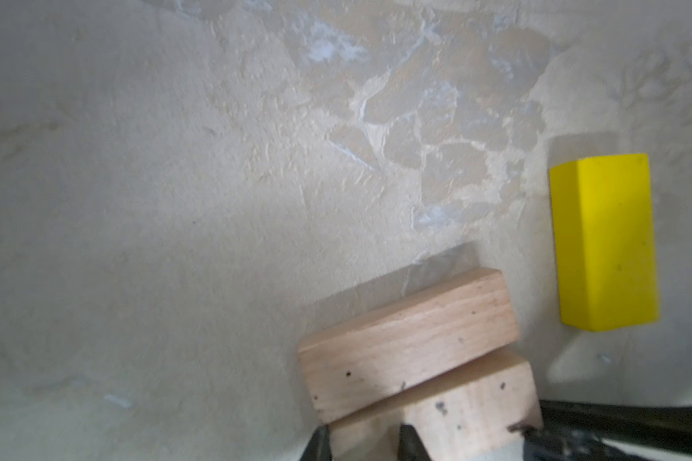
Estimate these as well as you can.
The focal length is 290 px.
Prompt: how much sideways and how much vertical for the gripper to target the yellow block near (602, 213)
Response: Right by 8.9 cm, up by 5.1 cm

